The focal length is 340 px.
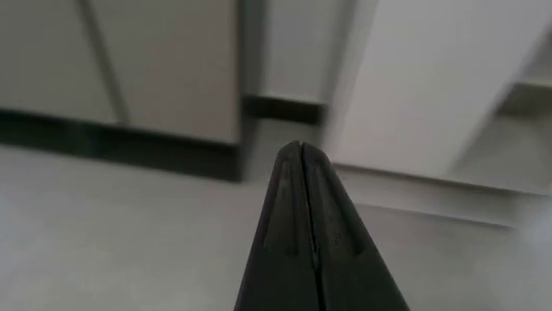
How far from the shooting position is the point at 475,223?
714mm

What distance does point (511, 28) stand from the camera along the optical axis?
417mm

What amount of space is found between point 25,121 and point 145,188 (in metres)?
0.338

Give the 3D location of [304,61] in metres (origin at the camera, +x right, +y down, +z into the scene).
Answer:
(0.065, -0.210, 0.764)

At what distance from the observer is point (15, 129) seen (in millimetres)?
754

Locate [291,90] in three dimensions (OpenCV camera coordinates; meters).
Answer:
(0.038, -0.157, 0.826)

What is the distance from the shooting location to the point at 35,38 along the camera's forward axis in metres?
0.524

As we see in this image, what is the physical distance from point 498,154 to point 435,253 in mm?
233

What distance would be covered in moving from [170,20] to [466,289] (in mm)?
681

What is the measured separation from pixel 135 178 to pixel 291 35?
452 mm

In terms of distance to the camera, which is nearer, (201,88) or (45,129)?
(201,88)

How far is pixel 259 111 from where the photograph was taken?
0.836 m

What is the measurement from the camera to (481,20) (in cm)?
41.6

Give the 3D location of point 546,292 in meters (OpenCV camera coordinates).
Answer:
(0.510, 0.259, 0.623)

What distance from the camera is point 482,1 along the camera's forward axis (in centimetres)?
40.1

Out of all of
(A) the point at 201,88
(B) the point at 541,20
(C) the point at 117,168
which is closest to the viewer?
(B) the point at 541,20

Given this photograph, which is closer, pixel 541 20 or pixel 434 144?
pixel 541 20

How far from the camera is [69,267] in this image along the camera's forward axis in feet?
1.930

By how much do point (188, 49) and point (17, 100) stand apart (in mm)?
383

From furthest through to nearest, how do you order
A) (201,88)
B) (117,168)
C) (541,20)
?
(117,168)
(201,88)
(541,20)

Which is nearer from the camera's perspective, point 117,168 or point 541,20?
point 541,20

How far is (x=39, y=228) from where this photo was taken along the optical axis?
0.632 m

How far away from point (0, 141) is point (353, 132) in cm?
76.1
